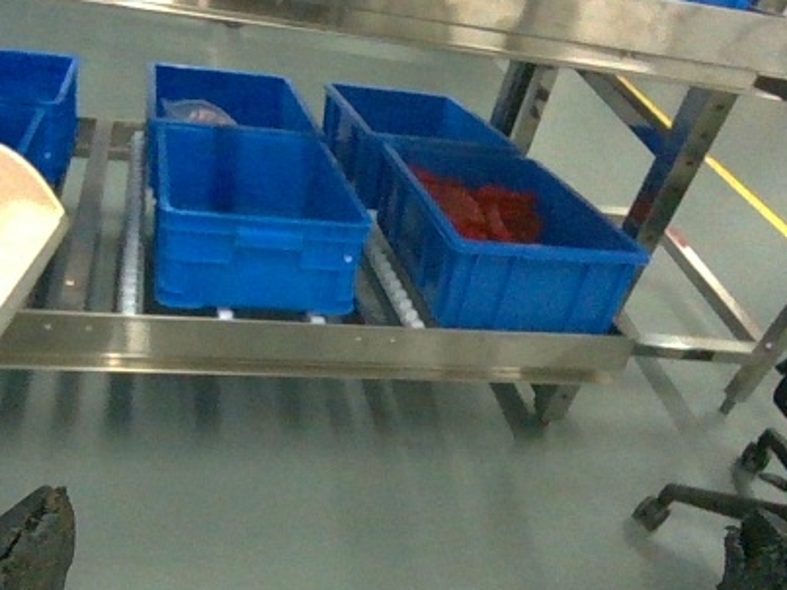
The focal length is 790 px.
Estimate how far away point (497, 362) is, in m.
1.399
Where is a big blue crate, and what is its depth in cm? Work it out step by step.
Location: (565, 282)
Opposite edges: (384, 231), (638, 245)
Apparent span = √((638 - 384)² + (245 - 231)²) = 254 px
Actual span ≈ 49.3 cm
Depth = focal length × actual span / apparent span = 790 × 49.3 / 254 = 153.3 cm
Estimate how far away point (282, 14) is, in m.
0.919
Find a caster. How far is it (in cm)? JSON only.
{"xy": [653, 514], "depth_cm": 151.4}
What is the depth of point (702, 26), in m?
1.055
